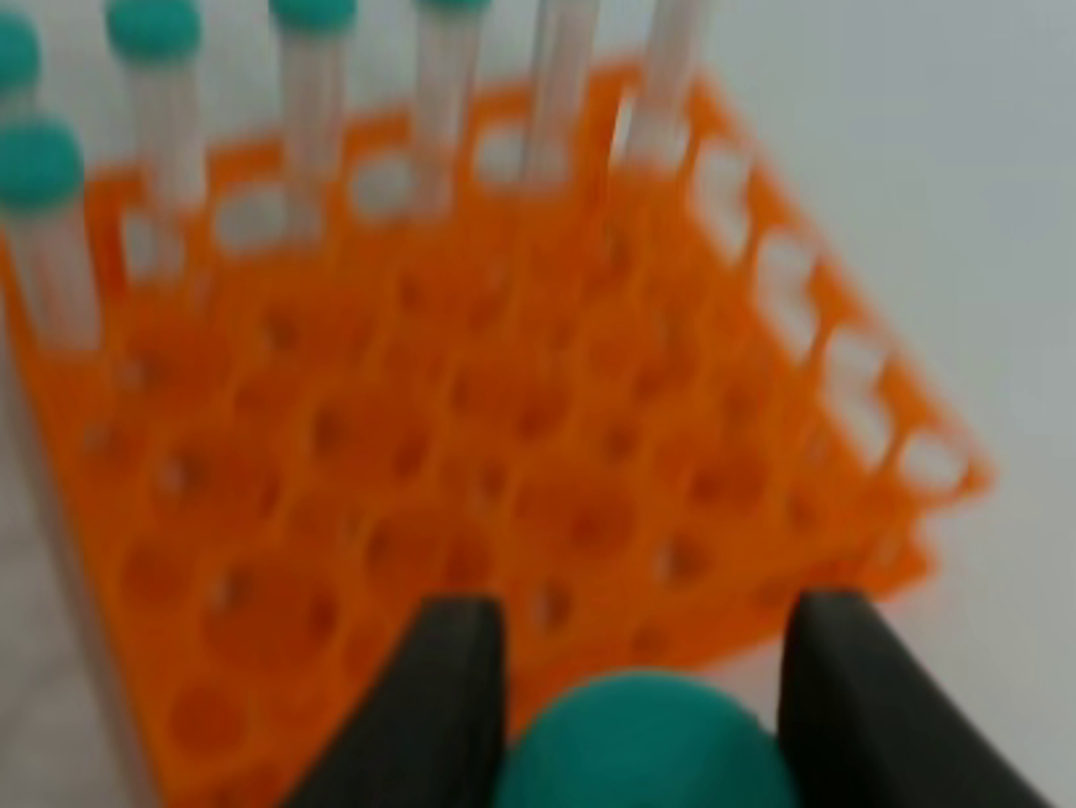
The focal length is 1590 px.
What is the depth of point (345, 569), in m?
0.347
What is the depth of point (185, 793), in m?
0.313
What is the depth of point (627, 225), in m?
0.458
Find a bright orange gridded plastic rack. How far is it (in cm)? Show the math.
Position in the image: (609, 401)
Edge pixels: (71, 544), (835, 266)
Apparent size = √((835 − 71)² + (544 − 266)²) = 813 px
True size ≈ 20.6 cm
Depth = focal length × true size ÷ apparent size = 1590 × 20.6 ÷ 813 = 40.3 cm
